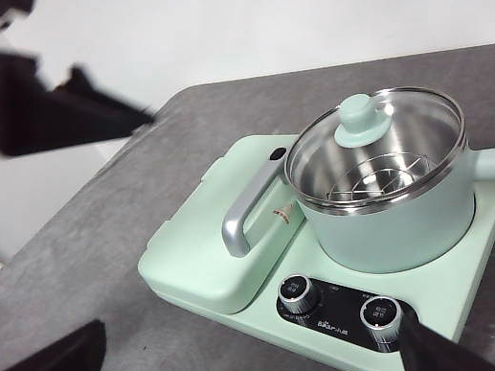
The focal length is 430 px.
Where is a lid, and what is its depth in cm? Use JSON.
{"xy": [353, 168], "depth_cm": 41.9}
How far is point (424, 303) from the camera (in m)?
0.36
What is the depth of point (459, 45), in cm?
69.5
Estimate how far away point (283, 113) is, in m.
0.80
